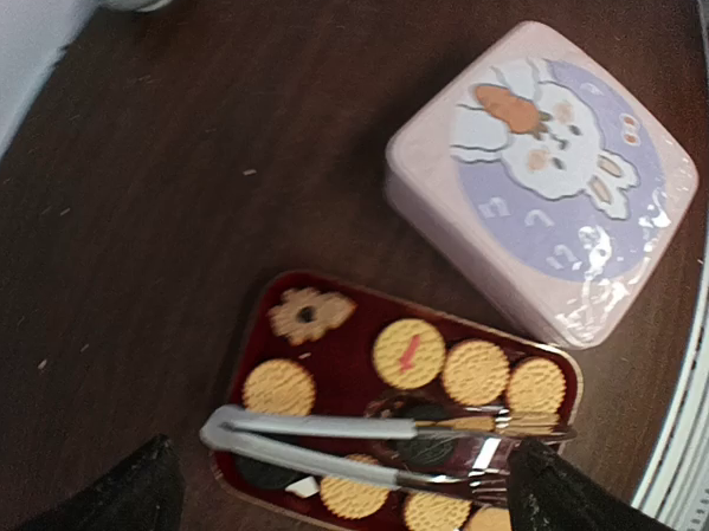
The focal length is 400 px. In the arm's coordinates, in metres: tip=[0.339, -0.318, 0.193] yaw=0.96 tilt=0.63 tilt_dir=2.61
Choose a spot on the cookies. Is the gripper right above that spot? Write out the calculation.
Cookies: at (407, 355)
Where the gripper would land: (358, 388)
Gap right in the image ~ 0.033 m
Gap up in the image ~ 0.024 m
Image right, in the arm's axes = (cos(yaw), sin(yaw)) = (cos(0.96), sin(0.96)) = (0.574, 0.819)
Image up, in the arm's axes = (-sin(yaw), cos(yaw)) = (-0.819, 0.574)
Move = gap right * image right + gap up * image up = 0.033 * (0.574, 0.819) + 0.024 * (-0.819, 0.574) = (-0.001, 0.041) m
New position = tip + move = (0.339, -0.318) + (-0.001, 0.041) = (0.338, -0.277) m
Distance to move = sqrt((-0.001)**2 + 0.041**2) = 0.041 m
Lined up (within 0.02 m)? 0.041 >= 0.02, so no
